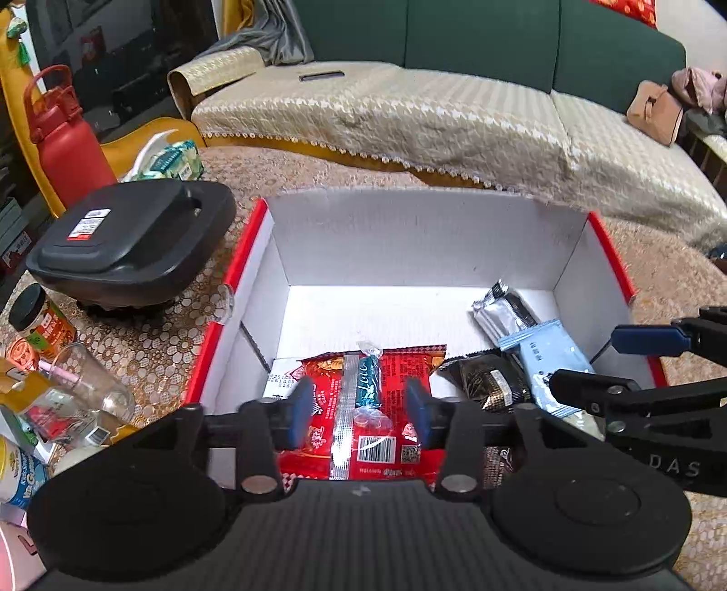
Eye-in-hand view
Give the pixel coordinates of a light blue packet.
(x=545, y=364)

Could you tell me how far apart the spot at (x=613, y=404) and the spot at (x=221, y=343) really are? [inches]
~7.9 inches

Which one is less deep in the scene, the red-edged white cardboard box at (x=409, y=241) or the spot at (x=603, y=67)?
the red-edged white cardboard box at (x=409, y=241)

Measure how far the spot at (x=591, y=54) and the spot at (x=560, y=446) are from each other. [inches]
~59.5 inches

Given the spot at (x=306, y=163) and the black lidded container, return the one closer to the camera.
the black lidded container

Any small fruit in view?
no

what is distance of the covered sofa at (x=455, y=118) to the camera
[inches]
~30.3 inches

